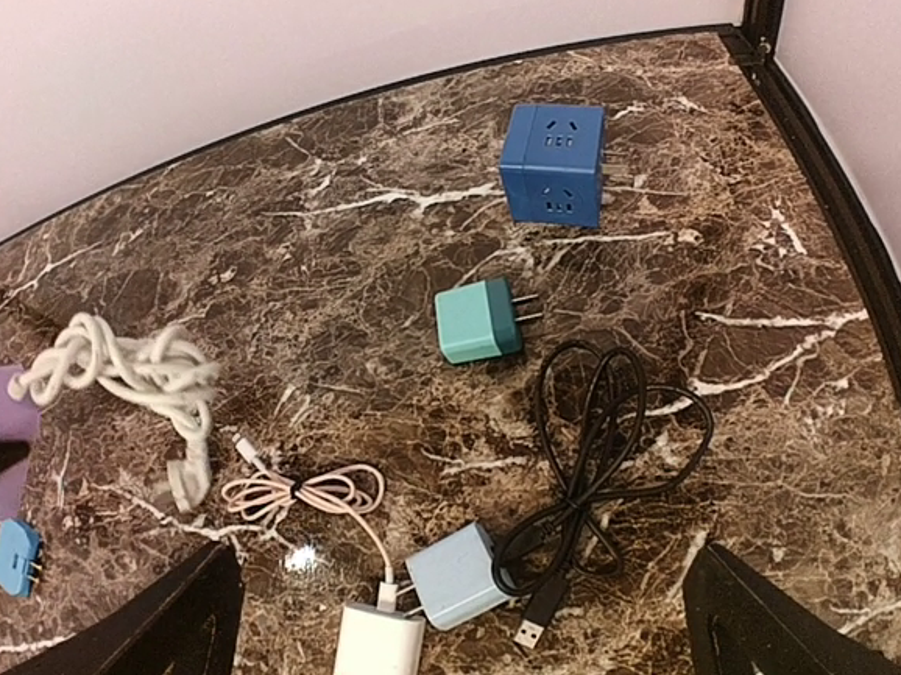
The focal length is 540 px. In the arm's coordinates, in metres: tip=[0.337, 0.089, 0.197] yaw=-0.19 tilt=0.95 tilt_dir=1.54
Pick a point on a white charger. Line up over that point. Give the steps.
White charger: at (379, 646)
Spot straight below the gripper: (541, 576)
Gap right in the image ≈ -0.082 m
Gap up in the image ≈ -0.038 m
Image right, in the arm's axes = (cos(yaw), sin(yaw)) = (cos(-0.19), sin(-0.19)) = (0.982, -0.189)
Image up, in the arm's axes = (-sin(yaw), cos(yaw)) = (0.189, 0.982)
Move = gap right * image right + gap up * image up = -0.082 * (0.982, -0.189) + (-0.038) * (0.189, 0.982) = (-0.088, -0.022) m
New position = tip + move = (0.337, 0.089) + (-0.088, -0.022) = (0.249, 0.067) m
Length of the move = sqrt((-0.088)^2 + (-0.022)^2) = 0.091 m
Lined up already (within 0.02 m)? 0.091 >= 0.02, so no
